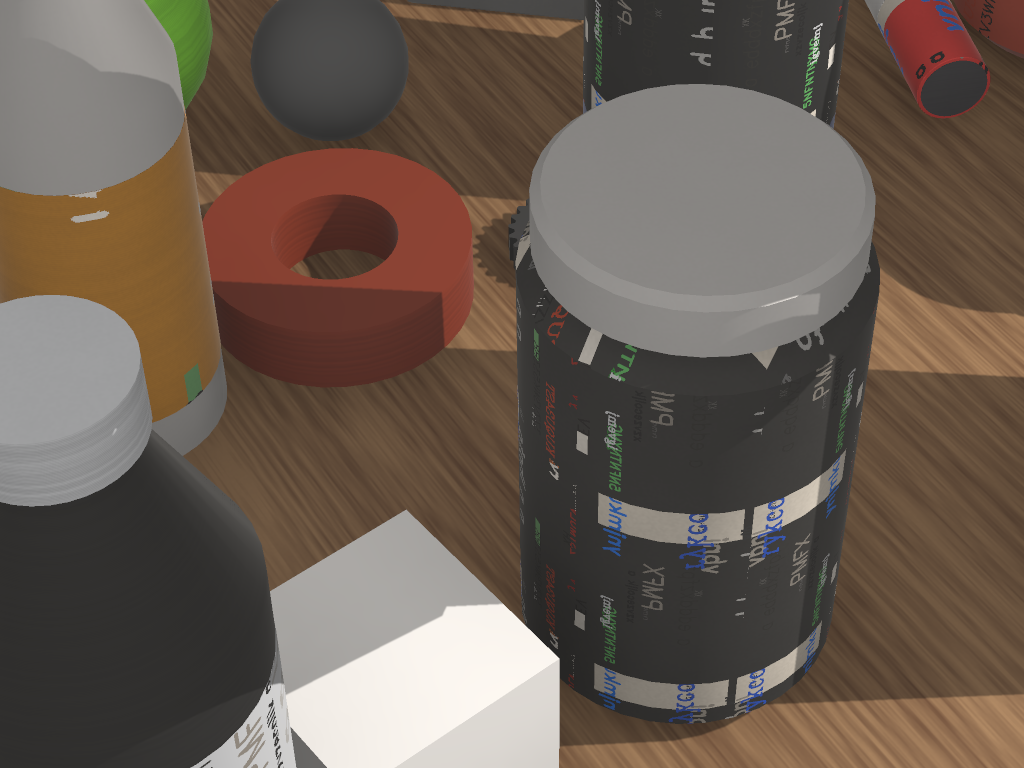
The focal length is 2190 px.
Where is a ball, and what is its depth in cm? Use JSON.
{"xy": [329, 66], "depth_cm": 57.5}
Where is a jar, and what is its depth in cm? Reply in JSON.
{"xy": [690, 395], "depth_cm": 39.0}
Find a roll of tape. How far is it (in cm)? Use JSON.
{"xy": [345, 313], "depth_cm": 53.0}
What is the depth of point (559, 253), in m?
0.389
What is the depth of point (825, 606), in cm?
46.0
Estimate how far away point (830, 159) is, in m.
0.404
